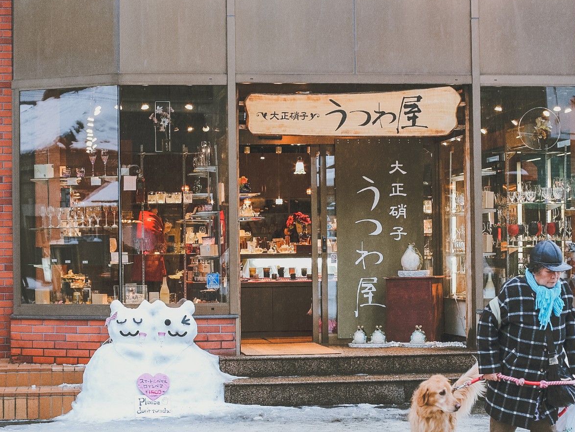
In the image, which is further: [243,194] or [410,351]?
[243,194]

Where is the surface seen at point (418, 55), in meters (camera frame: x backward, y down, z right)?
(-10.22, -1.90, 1.55)

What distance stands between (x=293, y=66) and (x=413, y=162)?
2597 millimetres

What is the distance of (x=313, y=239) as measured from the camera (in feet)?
38.2

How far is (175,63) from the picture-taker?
388 inches

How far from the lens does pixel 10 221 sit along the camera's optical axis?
10178mm

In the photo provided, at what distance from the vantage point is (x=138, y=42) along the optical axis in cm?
980

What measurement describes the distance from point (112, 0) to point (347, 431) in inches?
215

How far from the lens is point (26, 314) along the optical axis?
9.83m

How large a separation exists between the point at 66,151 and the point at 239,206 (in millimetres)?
2915

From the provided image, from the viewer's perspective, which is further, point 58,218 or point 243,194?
point 243,194

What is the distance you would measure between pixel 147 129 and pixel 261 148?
3.17 metres

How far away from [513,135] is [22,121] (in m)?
5.95

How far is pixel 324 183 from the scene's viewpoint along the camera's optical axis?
1163 centimetres

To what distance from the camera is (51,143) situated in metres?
9.95

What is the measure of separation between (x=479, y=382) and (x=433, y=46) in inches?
199

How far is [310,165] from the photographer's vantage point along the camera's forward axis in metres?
12.1

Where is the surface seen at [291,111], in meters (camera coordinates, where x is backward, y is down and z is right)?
(-10.19, -1.24, 0.04)

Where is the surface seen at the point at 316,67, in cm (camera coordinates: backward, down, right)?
(-1004, -173, 34)

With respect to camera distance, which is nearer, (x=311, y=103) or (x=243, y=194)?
(x=311, y=103)

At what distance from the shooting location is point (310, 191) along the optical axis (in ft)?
41.2
